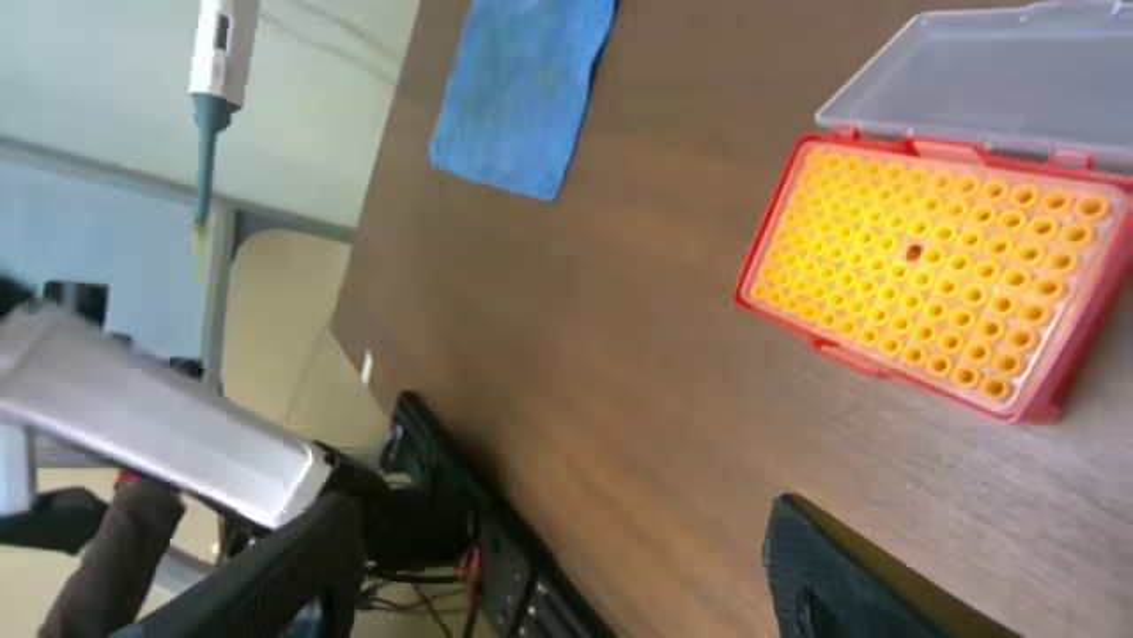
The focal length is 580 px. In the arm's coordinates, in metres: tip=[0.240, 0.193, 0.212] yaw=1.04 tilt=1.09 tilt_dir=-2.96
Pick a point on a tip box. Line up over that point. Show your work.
Tip box: pixel (930, 266)
Where the gripper would land: (994, 489)
Gap right in the image ≈ 0.005 m, after correcting for the viewing angle (in raw pixels, the point is left of the landing spot)
Gap up in the image ≈ 0.082 m
Image right, in the arm's axes = (cos(yaw), sin(yaw)) = (cos(1.04), sin(1.04)) = (0.506, 0.862)
Image up, in the arm's axes = (-sin(yaw), cos(yaw)) = (-0.862, 0.506)
Move = gap right · image right + gap up · image up = 0.005 · (0.506, 0.862) + 0.082 · (-0.862, 0.506) = (-0.068, 0.046) m
New position = tip + move = (0.240, 0.193) + (-0.068, 0.046) = (0.172, 0.239) m
Distance to move = √((-0.068)² + 0.046²) = 0.082 m
Lined up before moving (within 0.02 m)? 0.082 ≥ 0.02, so no
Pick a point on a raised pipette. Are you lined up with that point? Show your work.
Raised pipette: pixel (218, 64)
Where the gripper would land: (994, 489)
Gap right in the image ≈ -0.324 m
Gap up in the image ≈ 0.257 m
Image right, in the arm's axes = (cos(yaw), sin(yaw)) = (cos(1.04), sin(1.04)) = (0.506, 0.862)
Image up, in the arm's axes = (-sin(yaw), cos(yaw)) = (-0.862, 0.506)
Move = gap right · image right + gap up · image up = -0.324 · (0.506, 0.862) + 0.257 · (-0.862, 0.506) = (-0.385, -0.149) m
New position = tip + move = (0.240, 0.193) + (-0.385, -0.149) = (-0.145, 0.044) m
Distance to move = √((-0.385)² + (-0.149)²) = 0.413 m
Lined up (within 0.02 m)? 0.413 ≥ 0.02, so no
